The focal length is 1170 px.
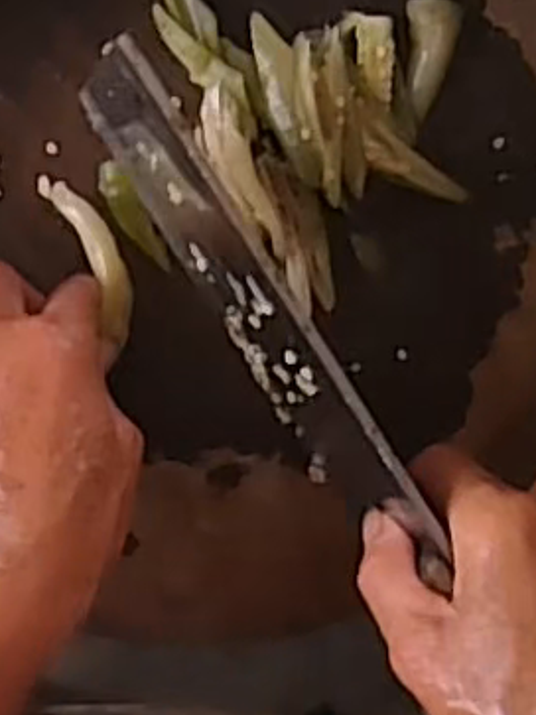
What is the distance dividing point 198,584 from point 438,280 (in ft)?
0.528

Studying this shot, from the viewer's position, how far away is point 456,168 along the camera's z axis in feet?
1.614

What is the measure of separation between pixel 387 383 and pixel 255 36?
0.150 meters

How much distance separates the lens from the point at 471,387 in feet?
1.607

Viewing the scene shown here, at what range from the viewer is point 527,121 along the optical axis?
493 mm

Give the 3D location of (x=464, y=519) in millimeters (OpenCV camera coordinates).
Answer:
(59, 49, 351)

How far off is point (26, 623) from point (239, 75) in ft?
0.764

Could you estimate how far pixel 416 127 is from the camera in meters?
0.484

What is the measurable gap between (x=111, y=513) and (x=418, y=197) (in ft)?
0.645

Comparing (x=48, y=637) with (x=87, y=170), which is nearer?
(x=48, y=637)

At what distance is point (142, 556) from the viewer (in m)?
0.470

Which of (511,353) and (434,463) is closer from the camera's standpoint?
(434,463)

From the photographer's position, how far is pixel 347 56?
47.1cm

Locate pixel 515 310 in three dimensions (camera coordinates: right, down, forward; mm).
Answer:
(104, -20, 492)

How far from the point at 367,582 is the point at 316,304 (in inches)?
5.63

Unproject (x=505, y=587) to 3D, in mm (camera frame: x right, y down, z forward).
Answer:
(69, 67, 337)

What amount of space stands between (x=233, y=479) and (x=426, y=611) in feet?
0.477

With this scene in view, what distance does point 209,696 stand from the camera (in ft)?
2.382

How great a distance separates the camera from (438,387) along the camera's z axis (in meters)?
0.489

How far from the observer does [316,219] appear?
47.9 cm
